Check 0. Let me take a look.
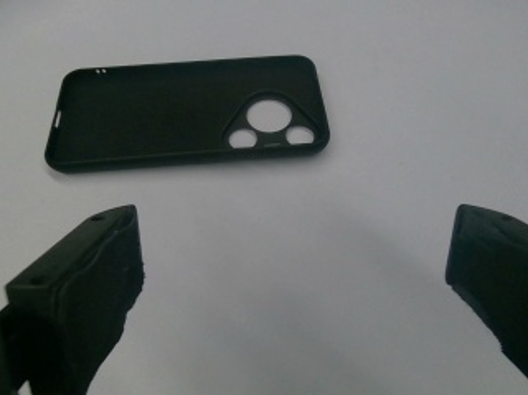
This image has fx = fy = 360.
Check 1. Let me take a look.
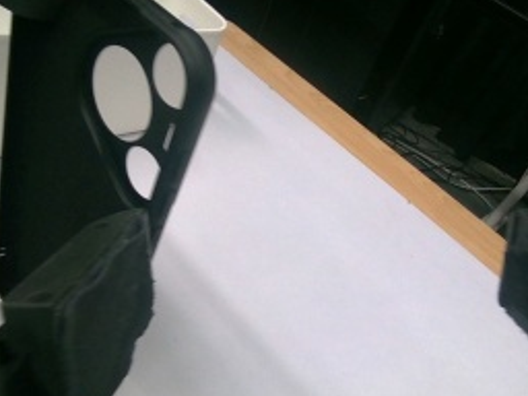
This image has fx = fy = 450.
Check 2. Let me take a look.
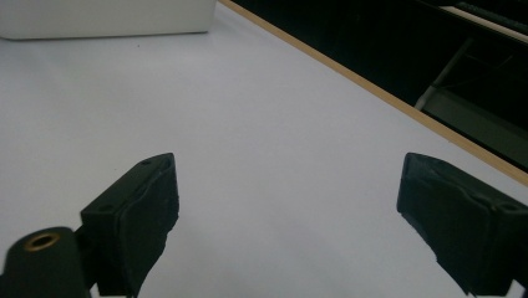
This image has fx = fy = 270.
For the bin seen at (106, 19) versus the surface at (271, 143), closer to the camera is the surface at (271, 143).
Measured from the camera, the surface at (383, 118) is 37.2 cm away.
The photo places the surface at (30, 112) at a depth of 21.7 cm.
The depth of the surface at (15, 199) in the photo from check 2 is 16.4 cm.
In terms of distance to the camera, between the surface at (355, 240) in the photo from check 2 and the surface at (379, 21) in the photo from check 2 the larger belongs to the surface at (379, 21) in the photo from check 2.
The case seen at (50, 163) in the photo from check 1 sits 16.1 cm from the camera.
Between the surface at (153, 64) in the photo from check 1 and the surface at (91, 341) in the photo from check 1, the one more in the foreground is the surface at (91, 341) in the photo from check 1.
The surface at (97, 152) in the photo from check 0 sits 21.1 cm from the camera.
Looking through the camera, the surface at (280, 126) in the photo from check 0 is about 22.5 cm away.
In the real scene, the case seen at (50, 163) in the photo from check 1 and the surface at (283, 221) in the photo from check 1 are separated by 21.4 cm, point to point.
